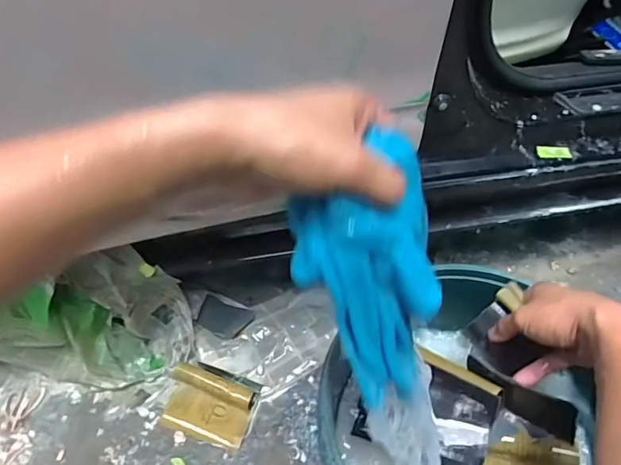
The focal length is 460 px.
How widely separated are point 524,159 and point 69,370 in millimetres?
819

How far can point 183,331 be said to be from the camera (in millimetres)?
810

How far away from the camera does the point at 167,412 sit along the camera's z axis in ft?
2.430

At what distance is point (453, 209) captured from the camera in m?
0.786

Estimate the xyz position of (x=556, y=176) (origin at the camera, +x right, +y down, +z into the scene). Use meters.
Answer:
(0.390, -0.089, 0.733)

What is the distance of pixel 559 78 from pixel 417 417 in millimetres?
589

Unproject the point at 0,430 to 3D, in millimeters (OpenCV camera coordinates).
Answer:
(-489, 312, 728)

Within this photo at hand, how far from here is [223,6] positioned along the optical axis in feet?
1.598

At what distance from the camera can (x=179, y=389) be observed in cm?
76.1

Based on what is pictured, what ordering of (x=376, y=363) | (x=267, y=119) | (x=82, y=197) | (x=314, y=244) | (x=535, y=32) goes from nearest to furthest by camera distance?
(x=82, y=197), (x=267, y=119), (x=314, y=244), (x=376, y=363), (x=535, y=32)

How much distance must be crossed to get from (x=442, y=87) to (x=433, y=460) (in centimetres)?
46.1

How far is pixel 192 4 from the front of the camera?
470 mm

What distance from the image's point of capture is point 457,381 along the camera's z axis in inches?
20.21

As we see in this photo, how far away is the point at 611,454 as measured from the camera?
0.944 ft

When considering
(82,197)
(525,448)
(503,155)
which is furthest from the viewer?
(503,155)

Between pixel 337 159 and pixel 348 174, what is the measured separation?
1.1 centimetres

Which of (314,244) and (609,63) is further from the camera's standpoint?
(609,63)

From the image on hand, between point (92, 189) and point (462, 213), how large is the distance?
26.65 inches

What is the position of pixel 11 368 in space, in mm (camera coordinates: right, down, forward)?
(-516, 235, 797)

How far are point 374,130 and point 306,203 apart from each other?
0.211 feet

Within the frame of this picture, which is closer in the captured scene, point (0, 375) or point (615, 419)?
point (615, 419)

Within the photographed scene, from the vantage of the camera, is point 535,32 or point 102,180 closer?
point 102,180

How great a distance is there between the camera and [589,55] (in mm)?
741
